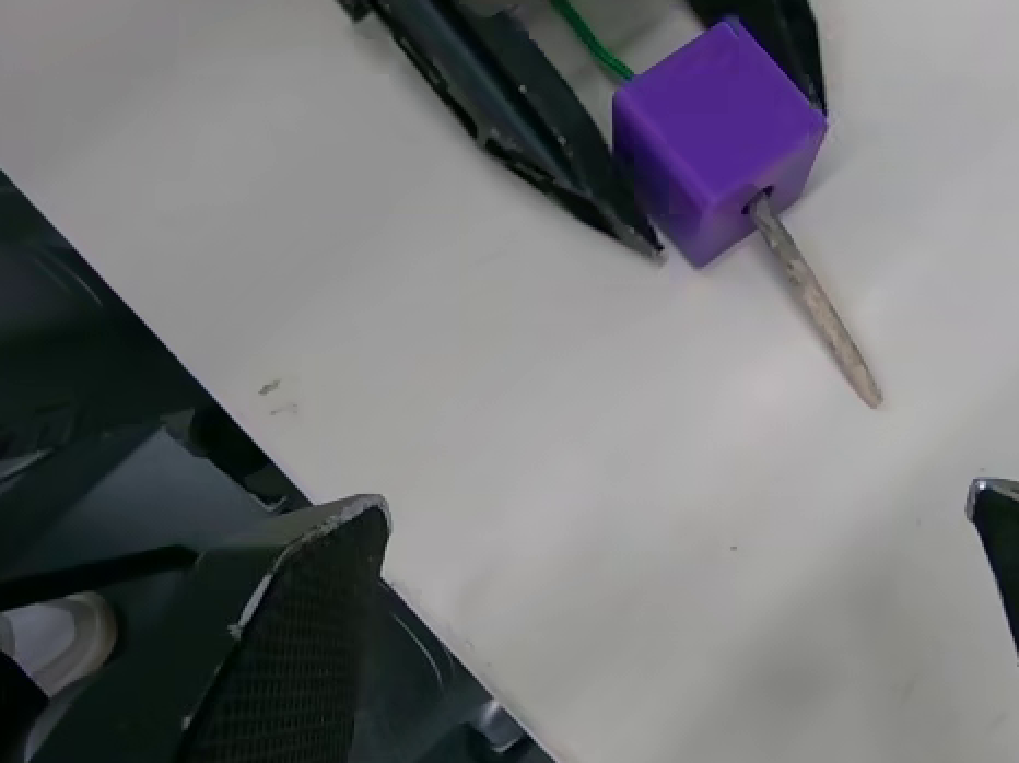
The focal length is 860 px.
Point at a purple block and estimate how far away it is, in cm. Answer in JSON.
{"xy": [713, 125], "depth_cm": 15.8}
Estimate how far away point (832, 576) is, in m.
0.159
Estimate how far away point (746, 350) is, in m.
0.171
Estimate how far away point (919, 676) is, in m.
0.152
